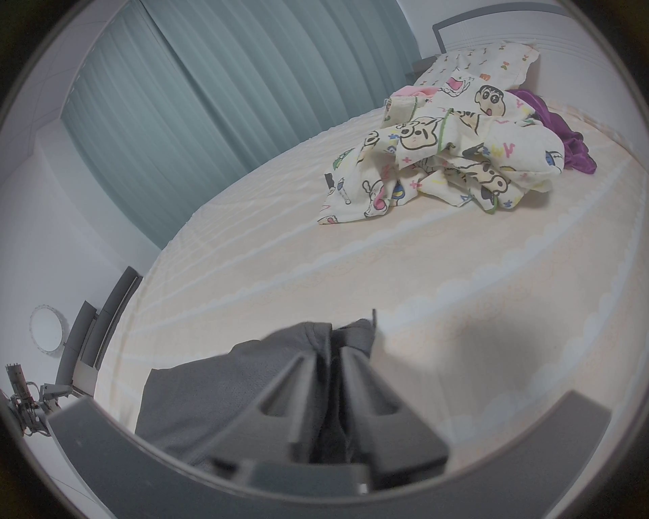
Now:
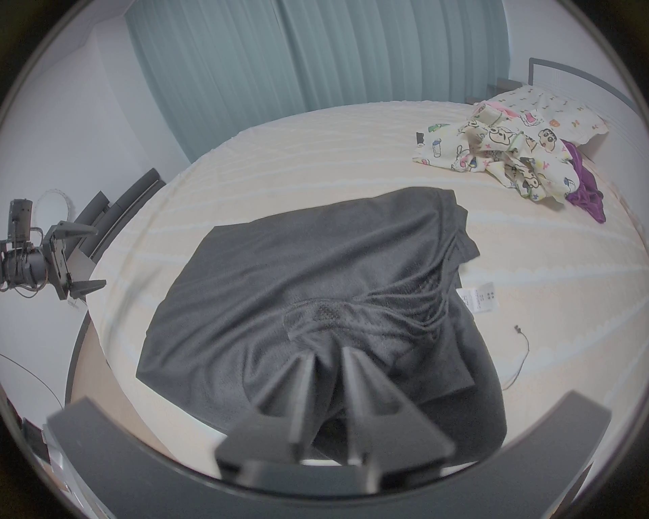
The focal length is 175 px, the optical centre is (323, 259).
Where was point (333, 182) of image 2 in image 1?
[234, 295]
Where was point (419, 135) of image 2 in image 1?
[328, 177]
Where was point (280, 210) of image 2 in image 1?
[192, 346]
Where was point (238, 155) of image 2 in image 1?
[181, 253]
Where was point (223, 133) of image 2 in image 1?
[182, 216]
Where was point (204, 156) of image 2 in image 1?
[163, 252]
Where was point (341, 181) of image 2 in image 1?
[241, 291]
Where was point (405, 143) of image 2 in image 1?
[317, 193]
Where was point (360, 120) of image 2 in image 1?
[282, 174]
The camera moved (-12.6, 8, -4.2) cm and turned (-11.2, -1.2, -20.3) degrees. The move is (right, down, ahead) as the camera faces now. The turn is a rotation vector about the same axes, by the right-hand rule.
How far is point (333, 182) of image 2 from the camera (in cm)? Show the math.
Match in image 1: (234, 295)
Lens distortion: too large to triangulate
Depth by eye ≈ 25.2 cm
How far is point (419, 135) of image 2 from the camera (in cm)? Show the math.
Match in image 1: (328, 177)
Lens distortion: too large to triangulate
Depth by eye ≈ 28.4 cm
